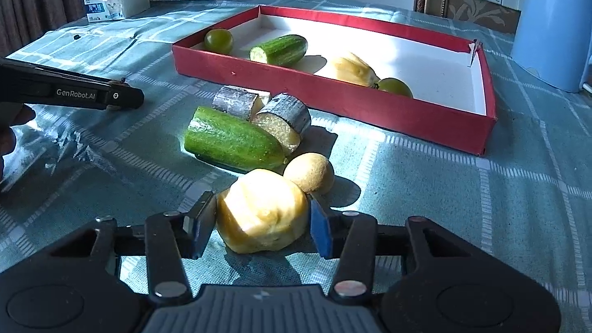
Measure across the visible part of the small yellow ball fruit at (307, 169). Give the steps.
Physical size: about 2.7 cm
Opposite edges: (293, 159), (332, 186)
Size in pixels = sqrt((332 - 293)^2 + (186 - 159)^2) = 47 px
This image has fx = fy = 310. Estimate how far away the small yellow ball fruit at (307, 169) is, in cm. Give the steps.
Depth = focal length * physical size / size in pixels = 310 * 2.7 / 47 = 17.8 cm
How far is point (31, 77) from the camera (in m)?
0.16
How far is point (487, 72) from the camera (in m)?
0.24
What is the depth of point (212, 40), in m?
0.34
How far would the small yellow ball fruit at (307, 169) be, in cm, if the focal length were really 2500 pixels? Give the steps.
Depth = focal length * physical size / size in pixels = 2500 * 2.7 / 47 = 143.6 cm
